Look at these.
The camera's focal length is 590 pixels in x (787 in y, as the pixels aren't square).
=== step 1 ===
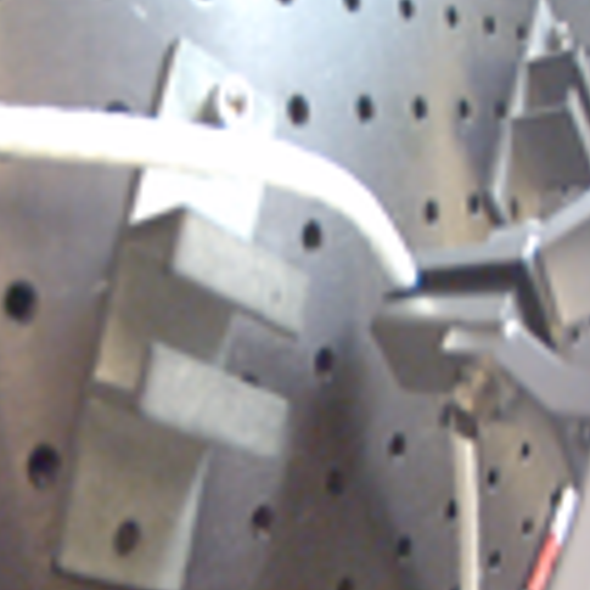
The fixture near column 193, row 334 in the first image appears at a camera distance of 12.5 cm.
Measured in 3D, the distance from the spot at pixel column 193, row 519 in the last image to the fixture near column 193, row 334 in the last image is 3.1 cm.
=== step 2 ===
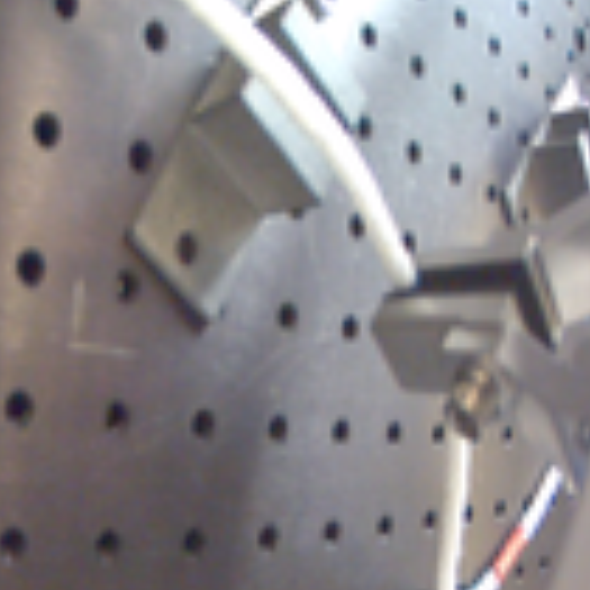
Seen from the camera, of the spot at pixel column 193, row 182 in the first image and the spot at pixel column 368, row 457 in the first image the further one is the spot at pixel column 368, row 457 in the first image.
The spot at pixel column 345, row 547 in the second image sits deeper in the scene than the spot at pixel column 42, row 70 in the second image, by 6.0 cm.
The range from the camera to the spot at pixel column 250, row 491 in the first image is 13.7 cm.
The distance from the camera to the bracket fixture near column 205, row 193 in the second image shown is 15.0 cm.
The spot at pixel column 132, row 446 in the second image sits 14.1 cm from the camera.
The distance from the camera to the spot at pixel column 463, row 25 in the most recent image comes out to 22.5 cm.
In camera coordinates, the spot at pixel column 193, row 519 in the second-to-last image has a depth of 12.4 cm.
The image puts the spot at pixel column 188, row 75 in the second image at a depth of 15.0 cm.
